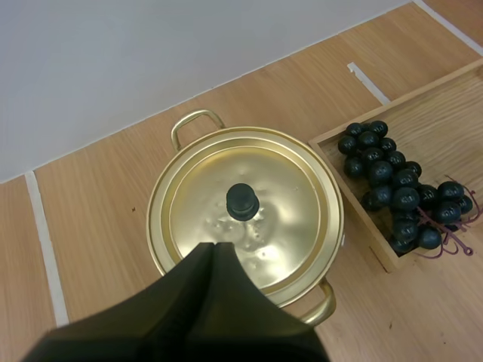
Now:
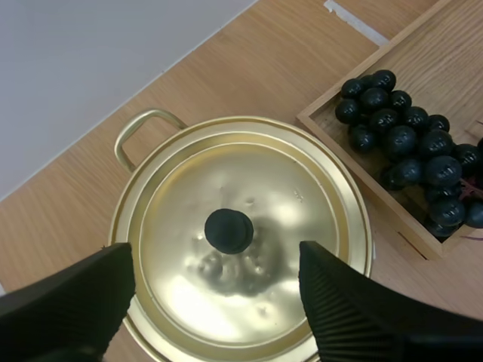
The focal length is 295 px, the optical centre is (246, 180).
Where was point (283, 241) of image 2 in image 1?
[278, 221]
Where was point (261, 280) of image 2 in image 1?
[257, 243]
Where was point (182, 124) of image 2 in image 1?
[223, 125]
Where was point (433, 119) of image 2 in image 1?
[409, 164]
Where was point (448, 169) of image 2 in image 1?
[409, 197]
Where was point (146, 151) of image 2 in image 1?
[185, 144]
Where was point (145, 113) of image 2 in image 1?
[198, 111]
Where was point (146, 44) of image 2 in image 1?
[206, 65]
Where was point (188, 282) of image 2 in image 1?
[203, 233]
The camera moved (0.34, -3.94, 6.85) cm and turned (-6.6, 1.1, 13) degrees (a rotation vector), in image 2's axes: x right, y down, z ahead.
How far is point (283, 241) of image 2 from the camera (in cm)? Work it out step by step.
Match in image 1: (278, 221)
Lens distortion: small
Corrected for the turn = (278, 221) rotated by (6.6, -1.1, -13) degrees = (277, 179)
Disparity in y = 179 - 241 = -62 px
Pixels from centre = 179 - 180 = -1 px
Depth = (focal length · move down - pixels from centre · move ahead) / disparity = (295 · (-3.94) - (-1) · 6.85) / (-62) = (-1162.3 - (-6.85)) / (-62) = -1155.45 / (-62) = 18.6 cm
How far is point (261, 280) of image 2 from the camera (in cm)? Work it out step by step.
Match in image 1: (257, 243)
Lens distortion: small
Corrected for the turn = (257, 243) rotated by (6.6, -1.1, -13) degrees = (261, 205)
Disparity in y = 205 - 280 = -75 px
Pixels from centre = 205 - 180 = 25 px
Depth = (focal length · move down - pixels from centre · move ahead) / disparity = (295 · (-3.94) - 25 · 6.85) / (-75) = (-1162.3 - 171.25) / (-75) = -1333.55 / (-75) = 17.8 cm
